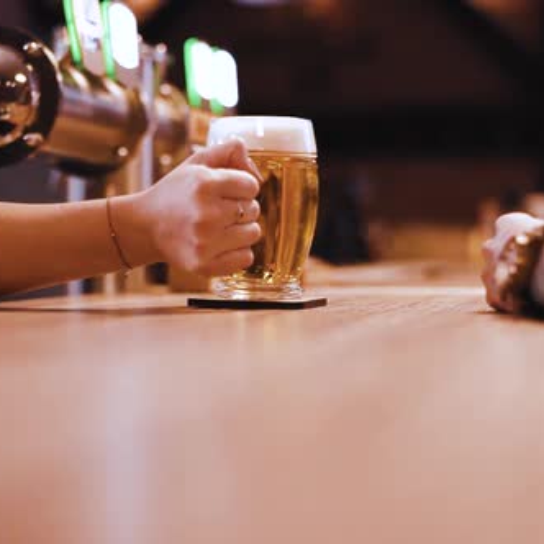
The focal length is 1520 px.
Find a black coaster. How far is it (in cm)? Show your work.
Location: (258, 303)
Edge pixels: (189, 303), (325, 303)
Span in the image = 325 - 189 = 136 px
Real span ≈ 10.0 cm
Depth = focal length * real span / span in the image = 1520 * 10.0 / 136 = 111.8 cm
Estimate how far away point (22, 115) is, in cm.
132.1
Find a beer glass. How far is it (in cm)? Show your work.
Location: (276, 204)
Edge pixels: (272, 299), (277, 117)
Span in the image = sqrt((277 - 272)^2 + (299 - 117)^2) = 182 px
Real span ≈ 13.8 cm
Depth = focal length * real span / span in the image = 1520 * 13.8 / 182 = 115.3 cm
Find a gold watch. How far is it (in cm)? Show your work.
Location: (521, 267)
Edge pixels: (510, 310), (534, 228)
Span in the image = sqrt((534 - 510)^2 + (310 - 228)^2) = 85 px
Real span ≈ 5.6 cm
Depth = focal length * real span / span in the image = 1520 * 5.6 / 85 = 100.1 cm
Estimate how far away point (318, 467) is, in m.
0.591
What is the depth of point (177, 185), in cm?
109.8
